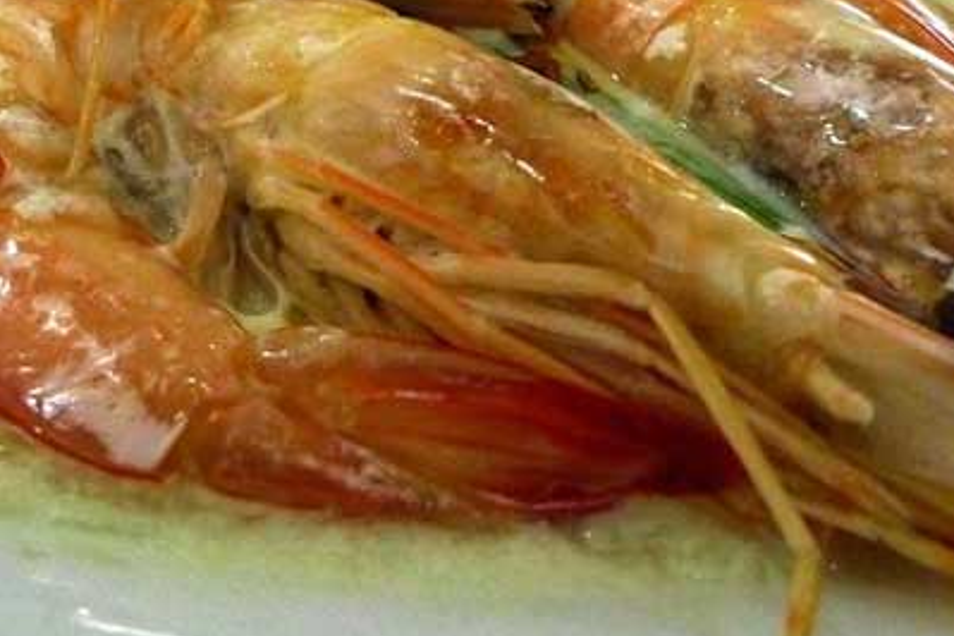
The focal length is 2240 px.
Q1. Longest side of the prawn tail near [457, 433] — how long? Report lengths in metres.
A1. Approx. 0.042 m

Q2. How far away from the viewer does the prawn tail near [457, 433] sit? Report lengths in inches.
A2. Approx. 7.3 in

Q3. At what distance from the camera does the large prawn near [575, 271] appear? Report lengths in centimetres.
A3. Approx. 19.1 cm

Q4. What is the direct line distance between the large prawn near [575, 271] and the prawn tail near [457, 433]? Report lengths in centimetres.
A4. Approx. 1.7 cm

